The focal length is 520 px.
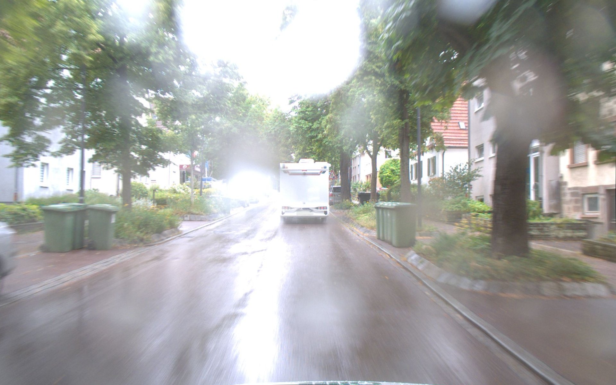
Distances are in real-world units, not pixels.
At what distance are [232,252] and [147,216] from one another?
404 cm

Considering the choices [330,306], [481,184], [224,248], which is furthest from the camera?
[481,184]

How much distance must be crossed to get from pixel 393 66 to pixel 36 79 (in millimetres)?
11102

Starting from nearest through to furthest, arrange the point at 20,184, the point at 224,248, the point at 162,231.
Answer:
the point at 224,248 < the point at 162,231 < the point at 20,184

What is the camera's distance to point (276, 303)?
7.02m

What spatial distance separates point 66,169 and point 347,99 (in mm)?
15667

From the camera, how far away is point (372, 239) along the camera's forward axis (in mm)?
15288

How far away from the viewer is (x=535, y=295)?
7242mm

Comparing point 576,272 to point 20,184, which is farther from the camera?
point 20,184

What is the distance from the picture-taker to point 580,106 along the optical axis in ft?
28.7

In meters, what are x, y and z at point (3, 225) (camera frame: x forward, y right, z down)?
(7.26, -4.34, 0.48)

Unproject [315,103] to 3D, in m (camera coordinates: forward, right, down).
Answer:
(33.60, 0.14, -5.33)

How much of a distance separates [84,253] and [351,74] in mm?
10046

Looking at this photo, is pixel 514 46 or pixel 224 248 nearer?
pixel 514 46

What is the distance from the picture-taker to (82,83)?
16.3m

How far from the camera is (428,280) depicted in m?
8.36

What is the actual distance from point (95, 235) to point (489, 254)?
30.1 feet

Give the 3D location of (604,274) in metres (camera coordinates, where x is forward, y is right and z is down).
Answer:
(8.90, 5.00, 1.39)

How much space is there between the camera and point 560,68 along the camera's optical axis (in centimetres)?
815

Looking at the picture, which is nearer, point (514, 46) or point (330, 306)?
point (330, 306)

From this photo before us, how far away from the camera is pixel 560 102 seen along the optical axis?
732cm

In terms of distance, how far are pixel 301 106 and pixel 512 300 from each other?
30.1m

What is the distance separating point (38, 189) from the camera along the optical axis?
82.8 ft
